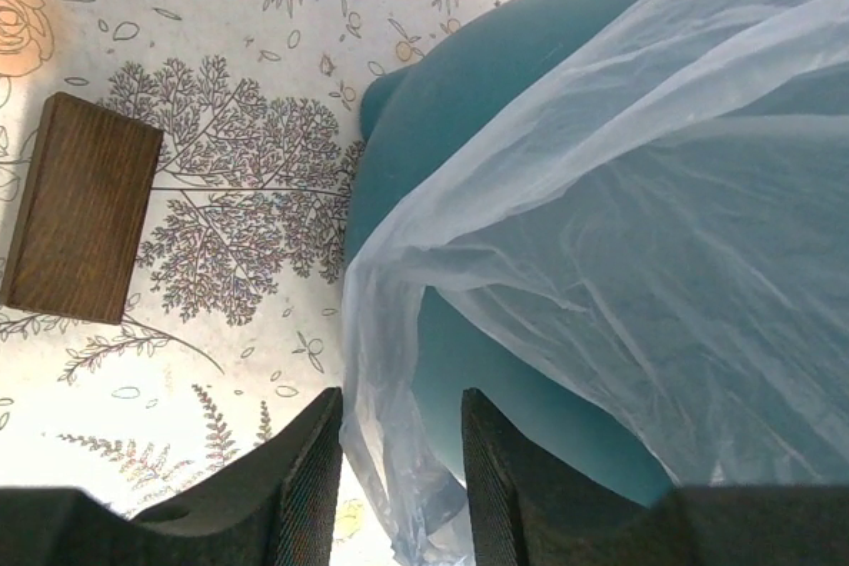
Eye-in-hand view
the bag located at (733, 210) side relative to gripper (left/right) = right
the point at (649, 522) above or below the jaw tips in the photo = below
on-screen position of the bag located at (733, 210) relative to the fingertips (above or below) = above
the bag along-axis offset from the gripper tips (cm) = 0.9
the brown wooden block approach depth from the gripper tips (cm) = 5.1
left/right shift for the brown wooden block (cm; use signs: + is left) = +8.9
